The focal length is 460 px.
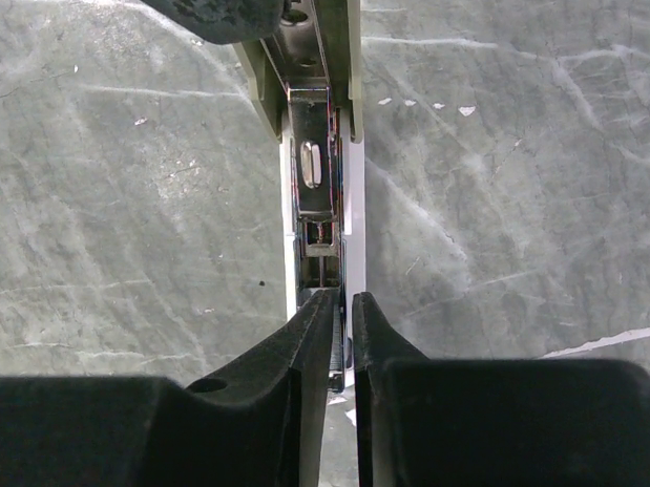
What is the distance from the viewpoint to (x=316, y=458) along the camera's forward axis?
0.110 metres

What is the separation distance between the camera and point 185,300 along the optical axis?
7.28 inches

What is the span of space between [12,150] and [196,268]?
0.270 feet

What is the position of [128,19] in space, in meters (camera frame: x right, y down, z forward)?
(-0.070, -0.081, 0.169)

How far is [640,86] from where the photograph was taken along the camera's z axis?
0.155 metres

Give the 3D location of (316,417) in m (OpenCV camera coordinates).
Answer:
(-0.002, 0.041, 0.109)

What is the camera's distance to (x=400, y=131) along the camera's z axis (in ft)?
0.545

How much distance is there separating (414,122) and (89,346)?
157 millimetres

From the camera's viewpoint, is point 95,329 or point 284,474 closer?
point 284,474

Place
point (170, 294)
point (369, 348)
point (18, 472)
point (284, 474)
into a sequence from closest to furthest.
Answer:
point (18, 472)
point (284, 474)
point (369, 348)
point (170, 294)

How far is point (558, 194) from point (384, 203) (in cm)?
6.5

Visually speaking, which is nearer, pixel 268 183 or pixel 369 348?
pixel 369 348

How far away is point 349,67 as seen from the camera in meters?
0.112

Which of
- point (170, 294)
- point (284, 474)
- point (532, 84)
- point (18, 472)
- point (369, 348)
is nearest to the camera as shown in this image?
point (18, 472)

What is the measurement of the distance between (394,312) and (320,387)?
65mm

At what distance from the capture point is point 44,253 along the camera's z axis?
18.7cm

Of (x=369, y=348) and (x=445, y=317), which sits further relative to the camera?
(x=445, y=317)

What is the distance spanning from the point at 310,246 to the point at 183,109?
0.074 metres

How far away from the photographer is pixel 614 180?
162mm

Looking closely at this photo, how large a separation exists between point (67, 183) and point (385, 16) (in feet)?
0.442

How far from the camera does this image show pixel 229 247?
0.589 feet

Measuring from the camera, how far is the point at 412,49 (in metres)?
0.161

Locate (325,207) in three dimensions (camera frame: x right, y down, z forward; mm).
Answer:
(0, -11, 138)
